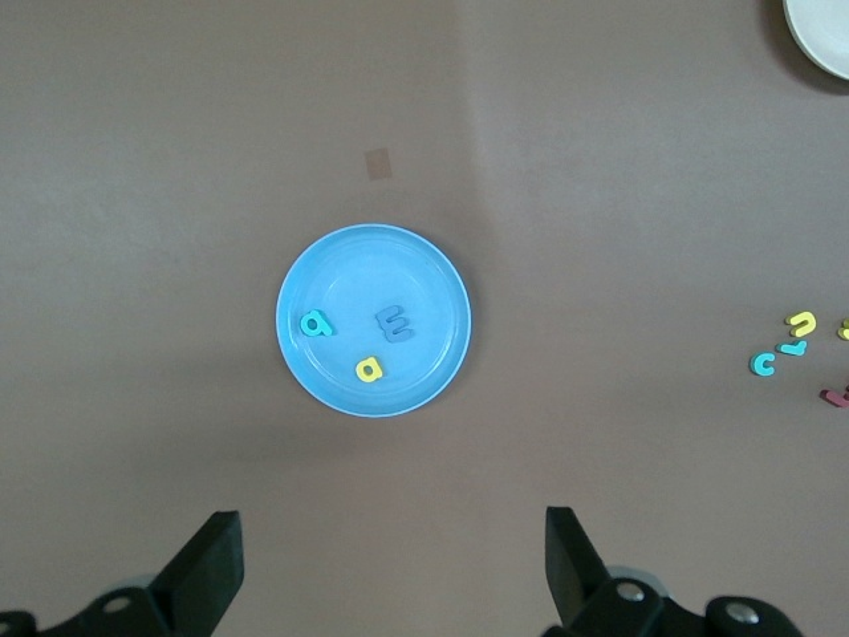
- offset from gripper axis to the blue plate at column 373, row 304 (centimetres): left by 4.8 and up by 5.0
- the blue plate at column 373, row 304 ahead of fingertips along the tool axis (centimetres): 38.0
